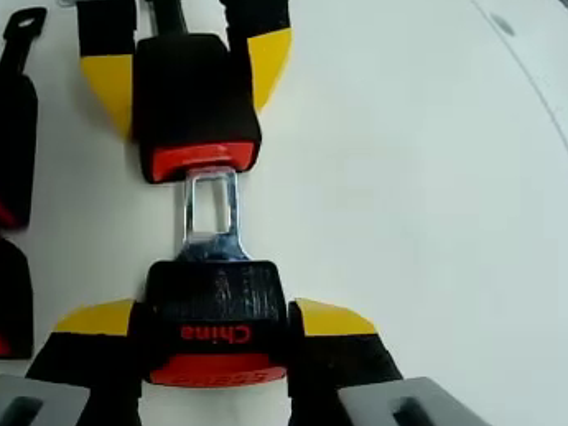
Input: the camera and point [320, 239] less than 20 inches apart?
A: Yes
B: No
Output: A
Input: Who's farther from the camera here, point [341, 92] or point [407, 402]?
A: point [407, 402]
B: point [341, 92]
Output: B
Input: How far off is point [381, 137] from whoever took this picture?
A: 8 inches
B: 4 inches
Output: A
Input: What's the distance from my viewpoint to point [372, 64]?
A: 6 inches
B: 8 inches
Output: B
Input: What depth does the camera see point [351, 94] at?
A: 14 inches
B: 8 inches
C: 26 inches
Output: B
Input: What's the camera's distance to point [330, 15]?
A: 4 inches
B: 9 inches
Output: B
